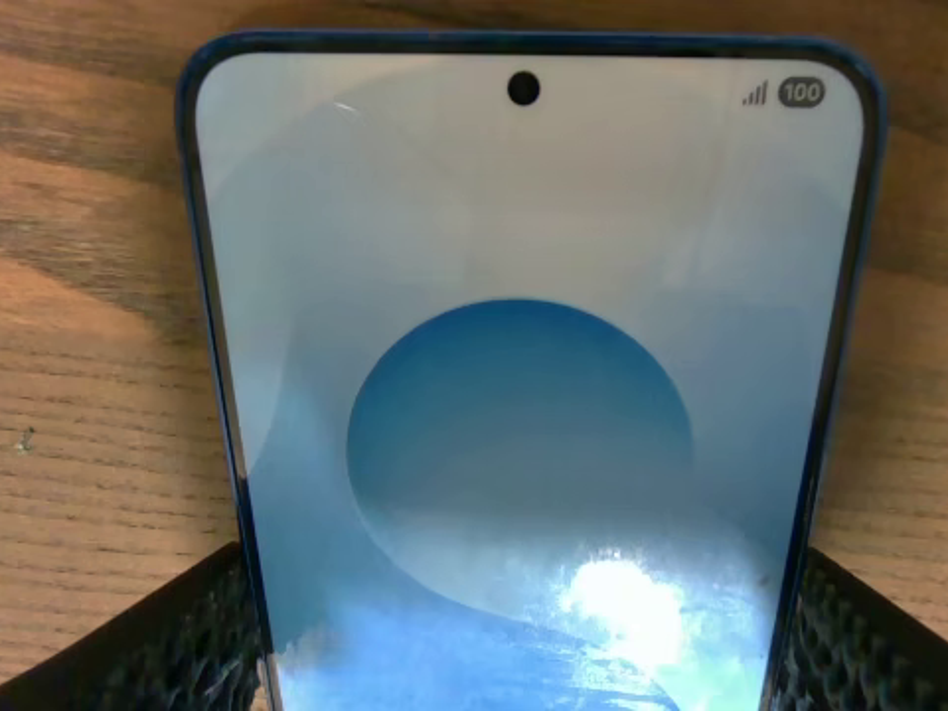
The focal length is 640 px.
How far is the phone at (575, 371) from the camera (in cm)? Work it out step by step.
Actual size ≈ 7.7 cm
Edge pixels: (216, 371), (836, 371)
Size in pixels = 836 − 216 = 620 px
Distance from the camera = focal length × actual size ÷ size in pixels = 640 × 7.7 ÷ 620 = 7.9 cm
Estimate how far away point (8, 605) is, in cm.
10.0
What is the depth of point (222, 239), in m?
0.075
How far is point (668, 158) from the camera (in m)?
0.071
